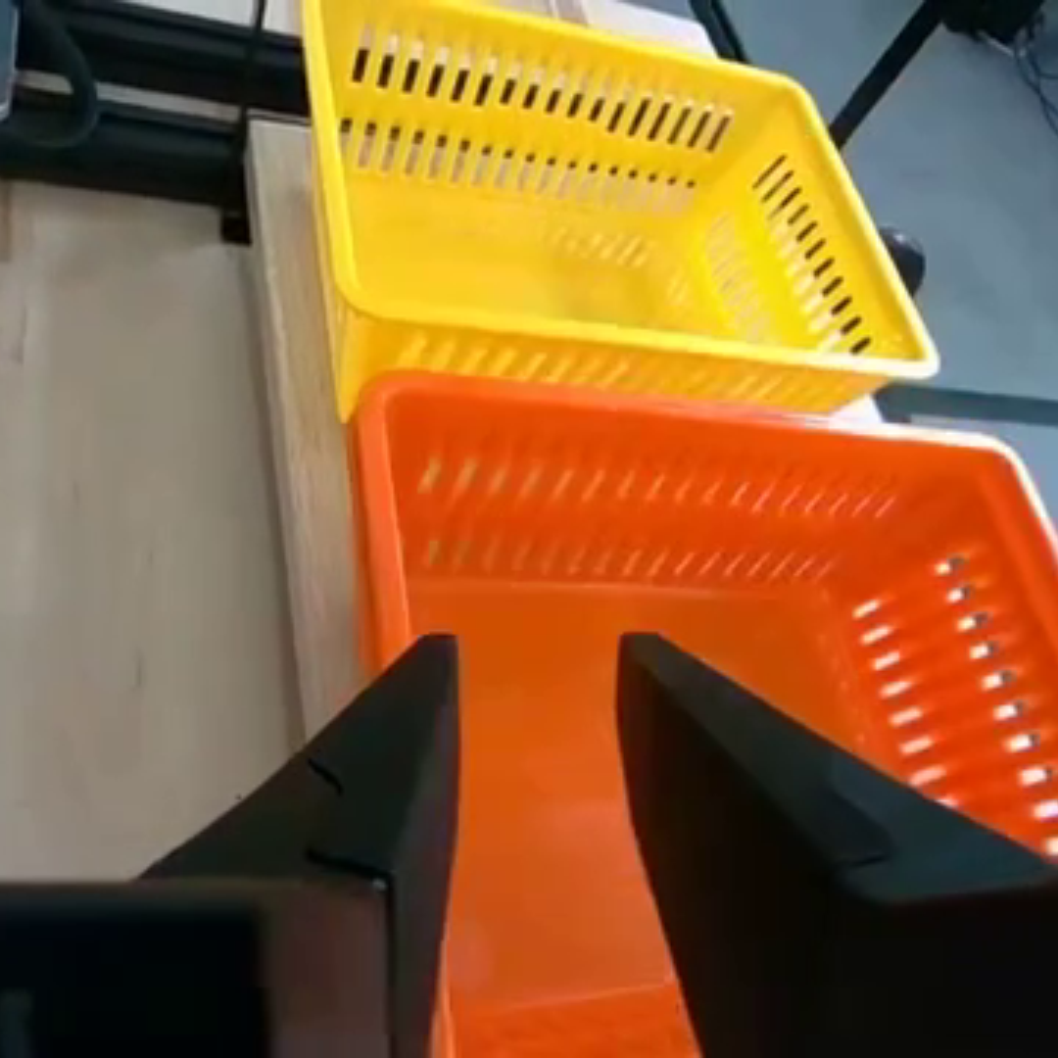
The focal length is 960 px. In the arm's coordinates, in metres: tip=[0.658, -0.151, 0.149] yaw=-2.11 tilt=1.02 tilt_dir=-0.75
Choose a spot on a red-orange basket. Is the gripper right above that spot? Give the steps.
Red-orange basket: pixel (771, 636)
Spot straight below the gripper: (312, 951)
Offset right in the picture ≈ 0.111 m
Offset up in the picture ≈ 0.081 m
Picture right, in the arm's axes = (cos(yaw), sin(yaw)) = (cos(-2.11), sin(-2.11)) = (-0.513, -0.858)
Picture up, in the arm's axes = (-sin(yaw), cos(yaw)) = (0.858, -0.513)
Move = offset right × picture right + offset up × picture up = 0.111 × (-0.513, -0.858) + 0.081 × (0.858, -0.513) = (0.013, -0.137) m
New position = tip + move = (0.658, -0.151) + (0.013, -0.137) = (0.671, -0.288) m
Distance to move = √(0.013² + (-0.137)²) = 0.138 m
Lined up (within 0.02 m)? 0.138 ≥ 0.02, so no
